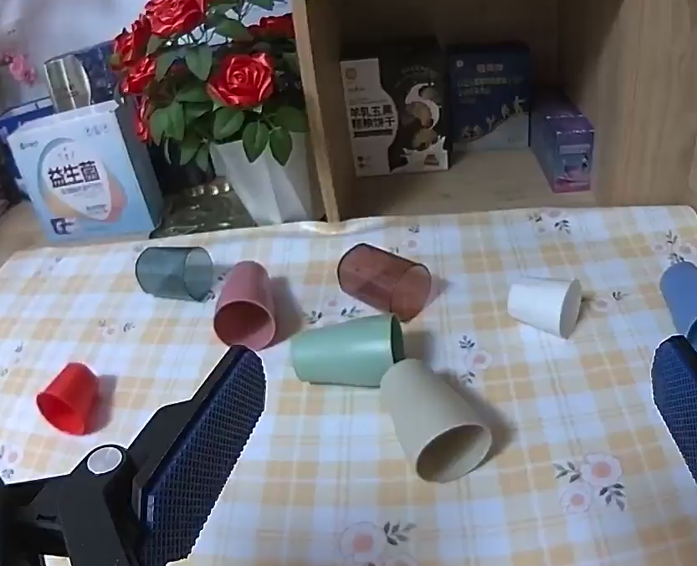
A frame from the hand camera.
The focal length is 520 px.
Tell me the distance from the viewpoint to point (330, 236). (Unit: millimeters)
743 mm
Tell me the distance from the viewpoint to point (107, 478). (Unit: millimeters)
75 mm
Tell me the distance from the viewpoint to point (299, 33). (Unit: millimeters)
582 mm
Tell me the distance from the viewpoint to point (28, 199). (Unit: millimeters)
1136 mm
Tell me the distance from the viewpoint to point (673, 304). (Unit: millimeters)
486 mm
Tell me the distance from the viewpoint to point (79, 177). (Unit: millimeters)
846 mm
